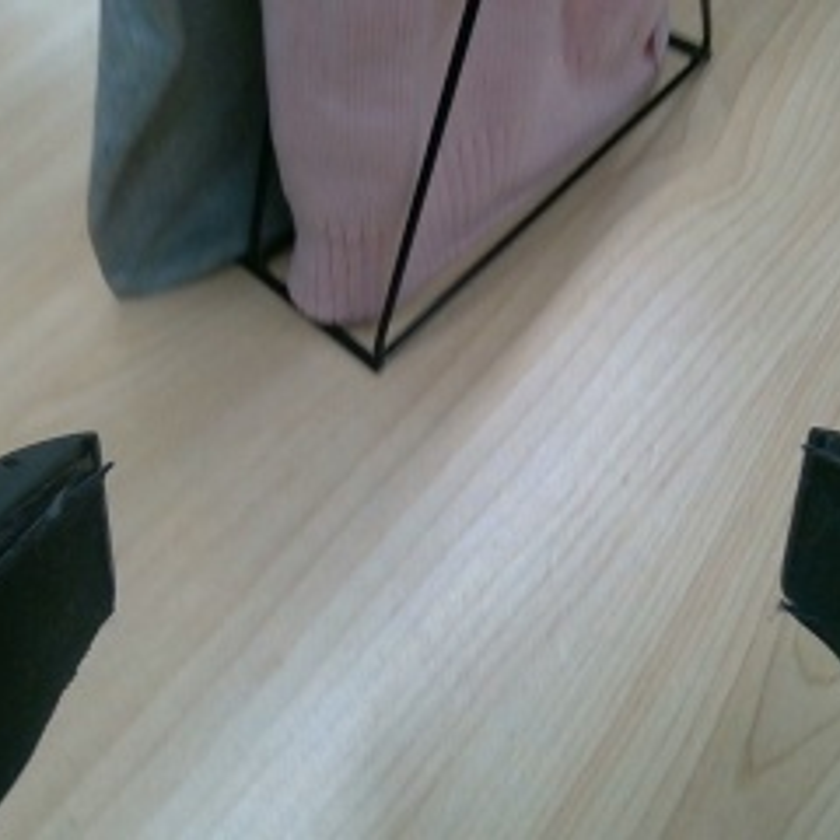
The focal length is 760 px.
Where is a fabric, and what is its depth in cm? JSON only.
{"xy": [180, 82], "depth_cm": 21.0}
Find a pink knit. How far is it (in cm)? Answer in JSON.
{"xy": [568, 54], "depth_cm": 24.1}
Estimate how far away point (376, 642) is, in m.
0.21
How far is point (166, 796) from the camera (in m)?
0.20
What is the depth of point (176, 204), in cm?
24.8
